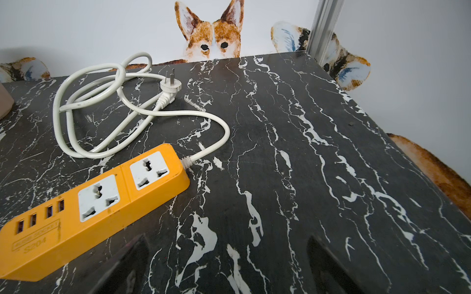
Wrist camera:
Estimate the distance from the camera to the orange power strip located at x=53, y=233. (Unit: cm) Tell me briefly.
Looks like 13.9 cm.

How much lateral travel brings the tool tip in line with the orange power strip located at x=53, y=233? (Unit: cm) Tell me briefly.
Estimate: 15.0 cm left.

